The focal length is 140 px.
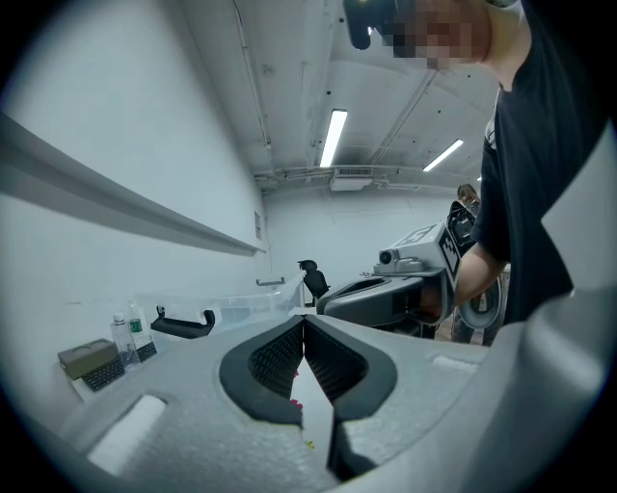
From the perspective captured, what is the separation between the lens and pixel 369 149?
2.957m

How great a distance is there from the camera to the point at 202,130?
1008 mm

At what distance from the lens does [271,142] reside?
7.858ft

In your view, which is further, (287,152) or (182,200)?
(287,152)

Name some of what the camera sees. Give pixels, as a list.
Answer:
- flowers (297, 404)

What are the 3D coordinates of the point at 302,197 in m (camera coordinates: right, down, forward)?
(-0.054, -1.236, 3.787)

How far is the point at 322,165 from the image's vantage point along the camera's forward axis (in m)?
2.552

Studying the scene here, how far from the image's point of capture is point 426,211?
388.5cm

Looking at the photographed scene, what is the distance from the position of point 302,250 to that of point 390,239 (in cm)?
250.1

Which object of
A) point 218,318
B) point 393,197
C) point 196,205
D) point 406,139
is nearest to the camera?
point 218,318

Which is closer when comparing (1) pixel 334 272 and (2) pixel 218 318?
(2) pixel 218 318

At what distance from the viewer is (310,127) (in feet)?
6.707

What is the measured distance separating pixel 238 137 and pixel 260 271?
8.333 ft

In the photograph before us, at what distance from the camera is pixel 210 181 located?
1224mm

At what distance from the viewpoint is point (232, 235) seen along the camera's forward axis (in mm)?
1673

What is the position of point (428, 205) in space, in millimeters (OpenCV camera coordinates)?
(4166, -1289, 3922)

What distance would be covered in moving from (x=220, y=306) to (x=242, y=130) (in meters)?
2.550

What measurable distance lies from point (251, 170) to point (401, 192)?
4.342 m
